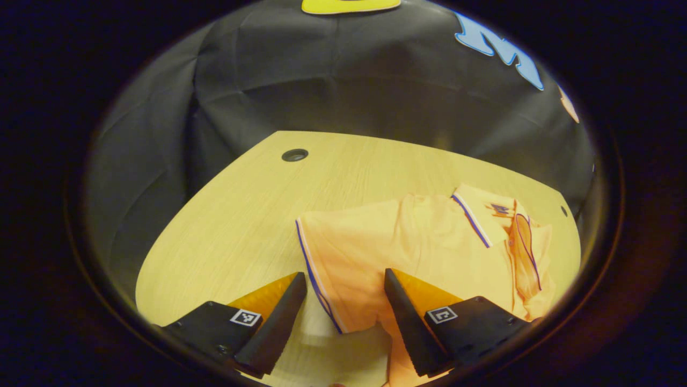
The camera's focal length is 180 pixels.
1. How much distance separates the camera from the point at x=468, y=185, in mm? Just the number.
261
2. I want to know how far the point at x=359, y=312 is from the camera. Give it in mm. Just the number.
119
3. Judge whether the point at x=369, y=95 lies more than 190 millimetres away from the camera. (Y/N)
Y
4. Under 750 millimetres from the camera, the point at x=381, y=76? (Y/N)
Y
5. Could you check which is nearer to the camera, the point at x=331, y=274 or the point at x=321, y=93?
point at x=331, y=274
